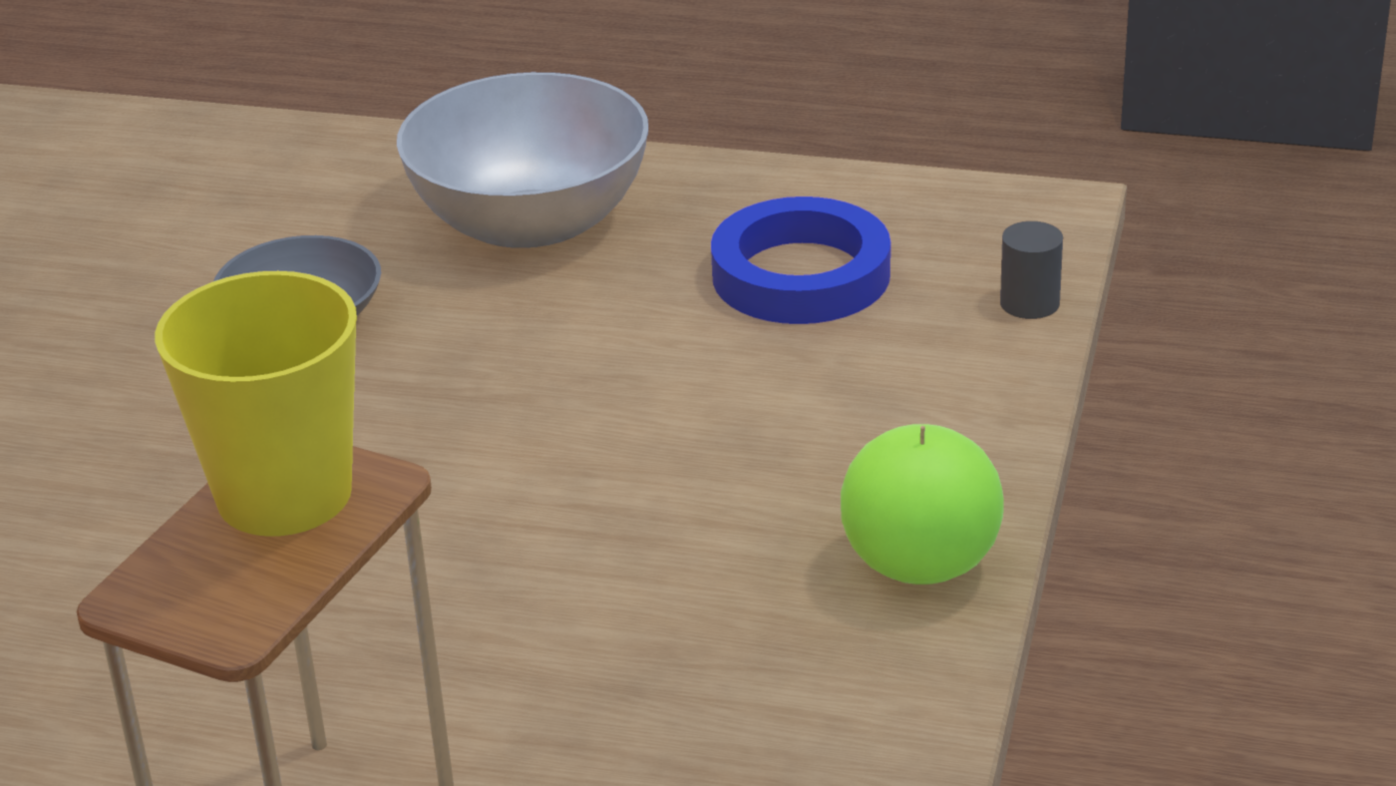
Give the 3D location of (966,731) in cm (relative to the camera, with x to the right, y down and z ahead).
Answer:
(13.0, 16.3, 122.1)

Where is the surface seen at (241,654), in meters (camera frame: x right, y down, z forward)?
(-0.182, 0.104, 1.010)

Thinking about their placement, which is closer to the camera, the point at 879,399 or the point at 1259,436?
the point at 879,399

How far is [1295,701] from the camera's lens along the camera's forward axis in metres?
2.28

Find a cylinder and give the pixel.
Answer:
(1031, 269)

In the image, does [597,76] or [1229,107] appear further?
[597,76]

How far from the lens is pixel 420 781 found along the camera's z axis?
47.54 inches

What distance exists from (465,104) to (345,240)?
14.6 cm

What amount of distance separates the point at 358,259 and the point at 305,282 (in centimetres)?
48.6

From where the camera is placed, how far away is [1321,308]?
2.81 m

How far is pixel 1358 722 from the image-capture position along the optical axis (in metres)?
2.26

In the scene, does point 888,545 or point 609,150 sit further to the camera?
point 609,150

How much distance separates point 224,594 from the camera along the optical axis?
104.1cm

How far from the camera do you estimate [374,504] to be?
108.8cm

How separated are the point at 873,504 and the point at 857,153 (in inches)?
74.60

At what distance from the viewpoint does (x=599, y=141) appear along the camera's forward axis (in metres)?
1.65

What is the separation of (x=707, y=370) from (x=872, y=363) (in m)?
0.10

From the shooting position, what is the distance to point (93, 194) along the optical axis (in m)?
1.68

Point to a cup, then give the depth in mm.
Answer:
(273,420), 1028 mm
